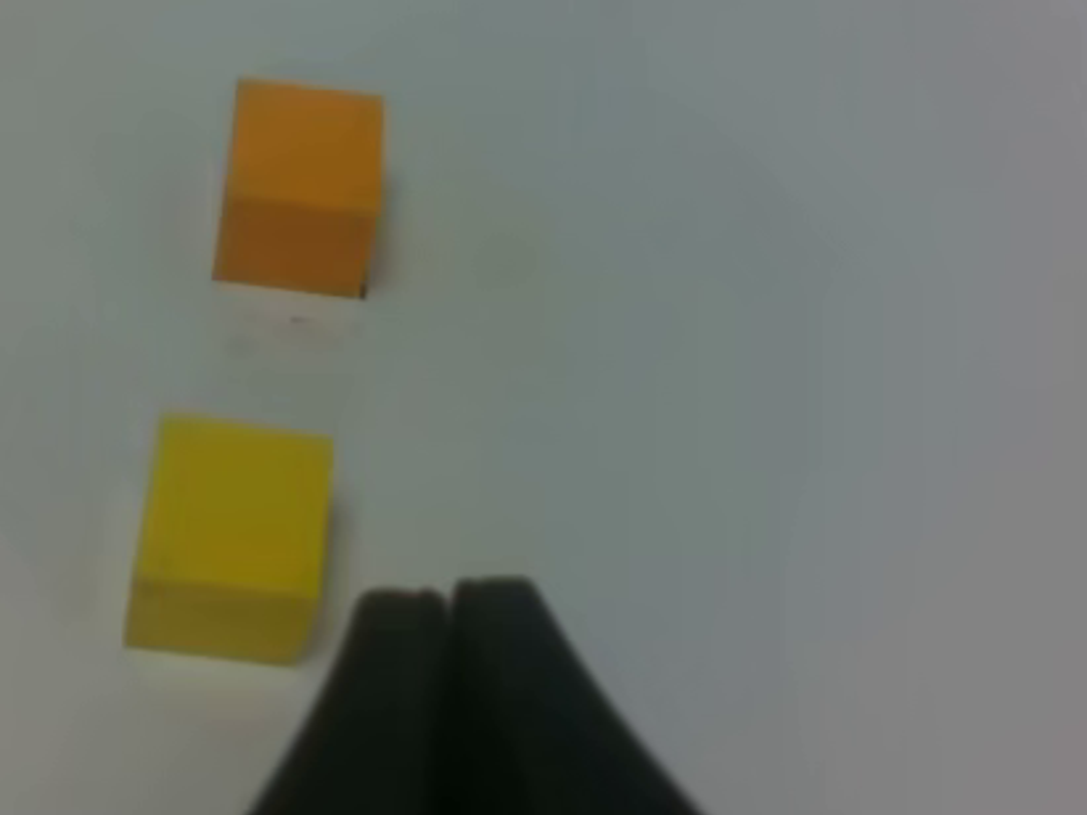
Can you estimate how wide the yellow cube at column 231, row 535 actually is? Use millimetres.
about 42 millimetres
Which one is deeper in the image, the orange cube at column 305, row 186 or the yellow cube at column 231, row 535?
the orange cube
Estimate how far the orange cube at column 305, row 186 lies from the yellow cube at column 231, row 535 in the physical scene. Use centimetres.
about 10.1 centimetres
